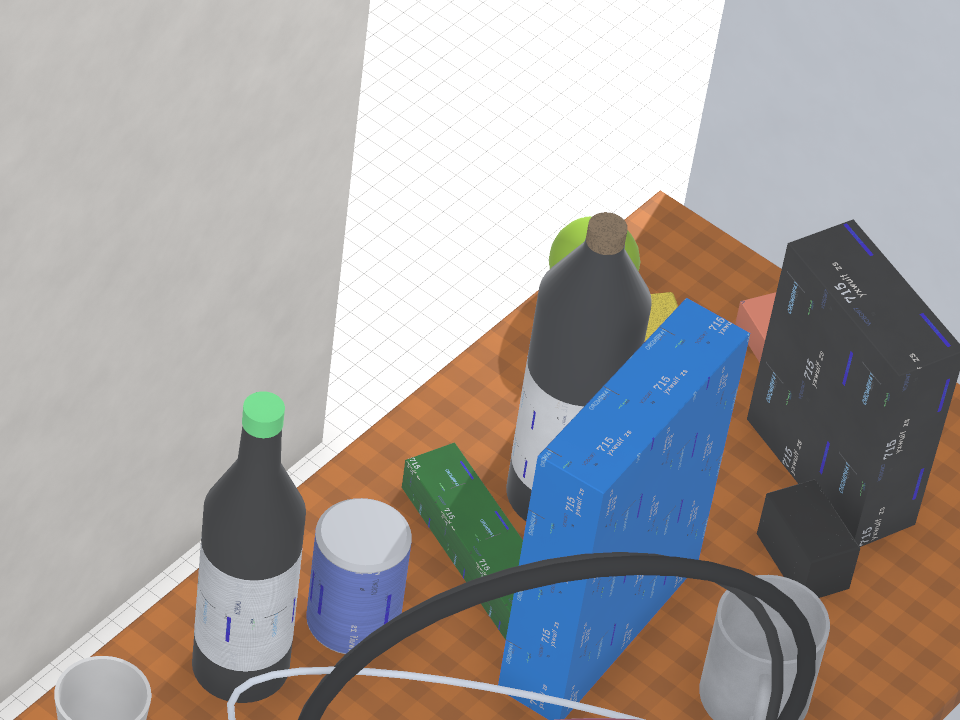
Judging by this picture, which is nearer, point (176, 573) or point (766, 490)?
point (766, 490)

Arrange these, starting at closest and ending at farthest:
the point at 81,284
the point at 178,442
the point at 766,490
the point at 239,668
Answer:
the point at 239,668 < the point at 766,490 < the point at 81,284 < the point at 178,442

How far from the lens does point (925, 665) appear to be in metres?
3.003

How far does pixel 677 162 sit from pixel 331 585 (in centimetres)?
147.2

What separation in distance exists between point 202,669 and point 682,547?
0.391m

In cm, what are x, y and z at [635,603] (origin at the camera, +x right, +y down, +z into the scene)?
(12.1, 18.9, 294.1)

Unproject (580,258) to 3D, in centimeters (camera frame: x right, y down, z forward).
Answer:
(7.6, -7.7, 287.5)

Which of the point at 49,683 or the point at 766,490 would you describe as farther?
the point at 49,683

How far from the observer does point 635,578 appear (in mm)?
2906

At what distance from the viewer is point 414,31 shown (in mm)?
4373

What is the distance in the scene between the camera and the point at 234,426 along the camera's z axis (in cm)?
374.6

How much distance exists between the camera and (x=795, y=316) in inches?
119.36

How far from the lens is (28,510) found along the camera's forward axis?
11.459ft

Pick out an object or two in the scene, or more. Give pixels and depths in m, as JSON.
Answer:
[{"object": "box", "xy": [854, 380], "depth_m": 2.982}, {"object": "block", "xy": [808, 538], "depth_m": 3.009}]

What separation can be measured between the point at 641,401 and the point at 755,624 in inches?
10.70

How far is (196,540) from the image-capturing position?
12.536ft

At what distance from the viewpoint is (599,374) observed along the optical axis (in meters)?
2.916

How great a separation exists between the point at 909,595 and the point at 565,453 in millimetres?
437
